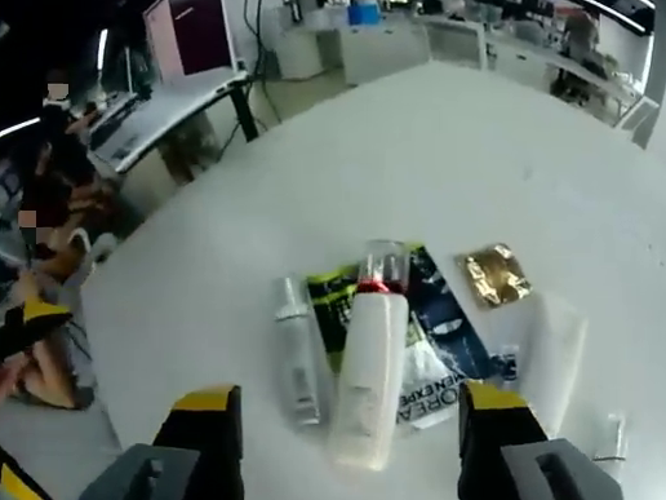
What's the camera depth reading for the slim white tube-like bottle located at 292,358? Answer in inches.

7.3 inches

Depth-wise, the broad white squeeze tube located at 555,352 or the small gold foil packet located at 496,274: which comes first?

The broad white squeeze tube

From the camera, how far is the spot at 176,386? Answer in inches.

8.1 inches

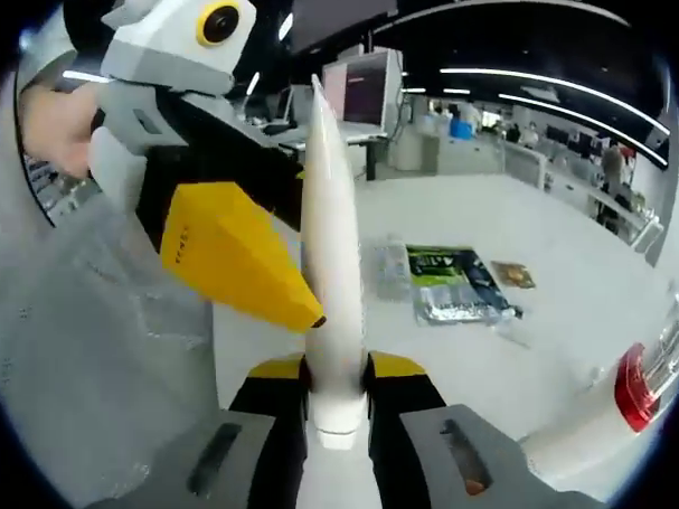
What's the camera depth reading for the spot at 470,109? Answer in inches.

122.6 inches

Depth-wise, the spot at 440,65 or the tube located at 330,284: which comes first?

The tube located at 330,284

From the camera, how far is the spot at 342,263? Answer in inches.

3.2 inches

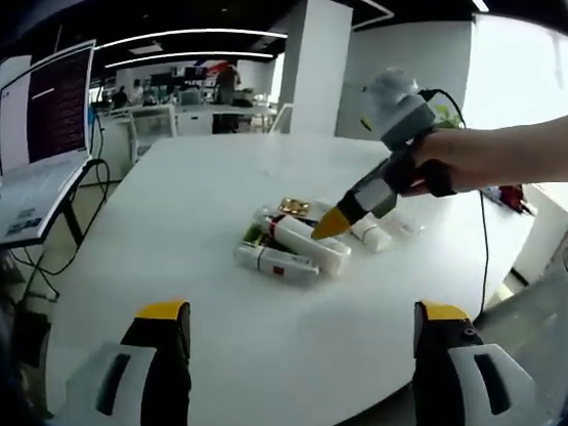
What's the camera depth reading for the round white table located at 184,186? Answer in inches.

20.3 inches

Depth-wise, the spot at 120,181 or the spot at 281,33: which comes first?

The spot at 120,181

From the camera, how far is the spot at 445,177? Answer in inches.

6.8 inches

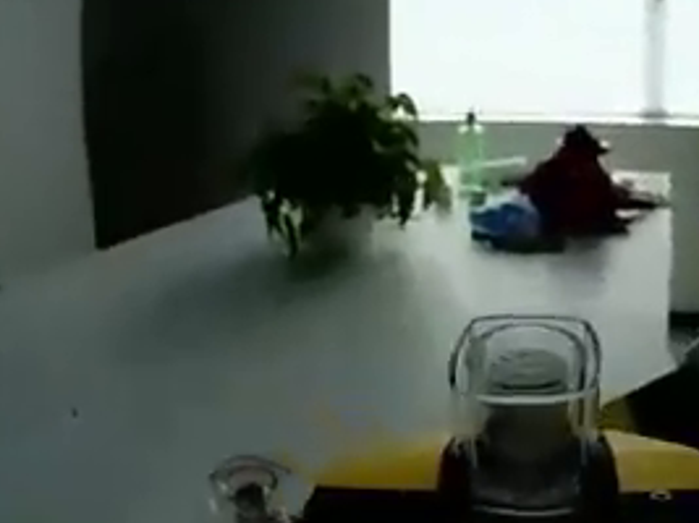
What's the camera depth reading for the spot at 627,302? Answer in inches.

29.3 inches

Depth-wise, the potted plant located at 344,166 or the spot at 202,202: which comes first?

The potted plant located at 344,166

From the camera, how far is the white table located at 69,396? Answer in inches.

25.1 inches

